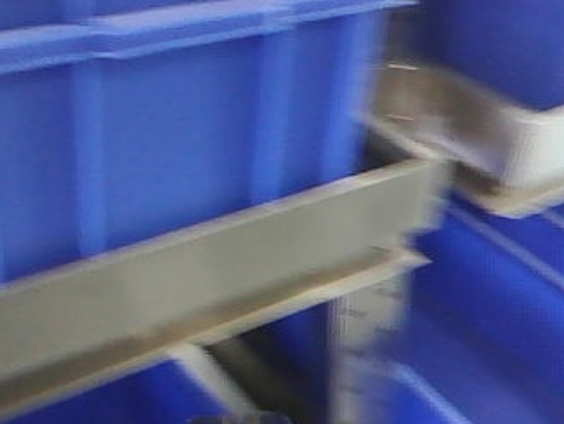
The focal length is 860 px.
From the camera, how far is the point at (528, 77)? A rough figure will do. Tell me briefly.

The point at (528, 77) lies at roughly 81 cm from the camera.

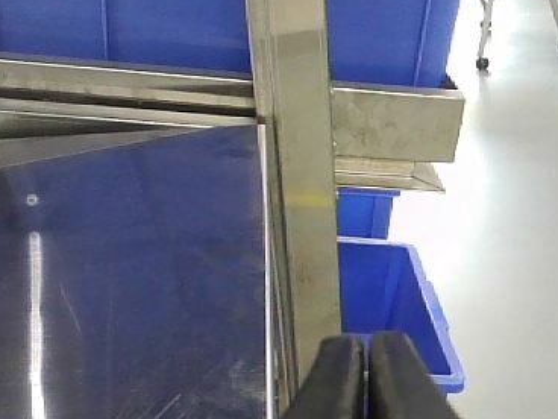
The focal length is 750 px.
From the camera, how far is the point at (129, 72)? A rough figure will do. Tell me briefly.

The point at (129, 72) lies at roughly 68 cm from the camera.

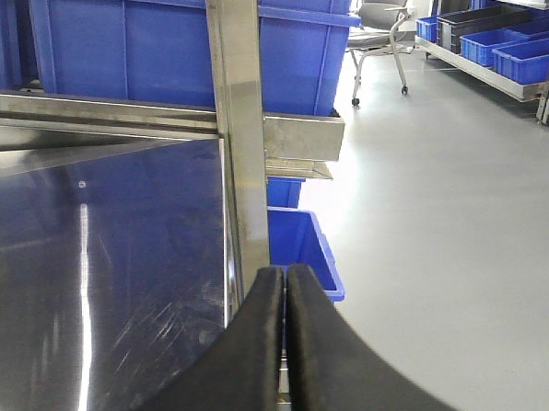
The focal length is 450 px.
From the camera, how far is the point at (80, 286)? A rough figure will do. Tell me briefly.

The point at (80, 286) lies at roughly 37 cm from the camera.

